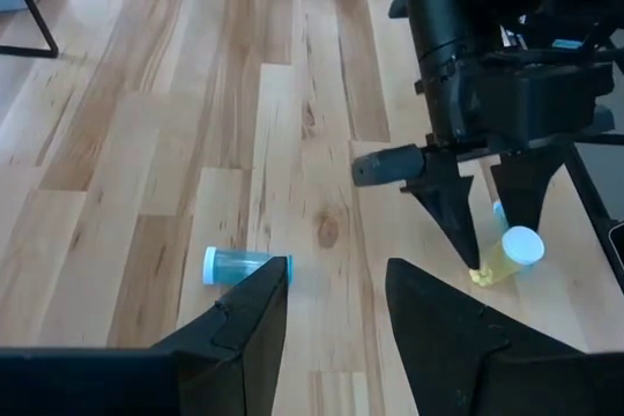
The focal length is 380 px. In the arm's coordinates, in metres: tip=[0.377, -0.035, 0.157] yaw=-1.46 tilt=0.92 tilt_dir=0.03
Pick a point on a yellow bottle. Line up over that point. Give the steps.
Yellow bottle: at (519, 250)
Where the gripper would land: (299, 375)
Gap right in the picture: about 0.144 m
Gap up in the picture: about 0.070 m
Picture right, in the arm's axes = (cos(yaw), sin(yaw)) = (cos(-1.46), sin(-1.46)) = (0.111, -0.994)
Picture up, in the arm's axes = (-sin(yaw), cos(yaw)) = (0.994, 0.111)
Move = gap right * picture right + gap up * picture up = 0.144 * (0.111, -0.994) + 0.070 * (0.994, 0.111) = (0.086, -0.135) m
New position = tip + move = (0.377, -0.035) + (0.086, -0.135) = (0.463, -0.170) m
Length of the move = sqrt(0.086^2 + (-0.135)^2) = 0.160 m
Lined up to begin with (within 0.02 m)? 0.160 >= 0.02, so no
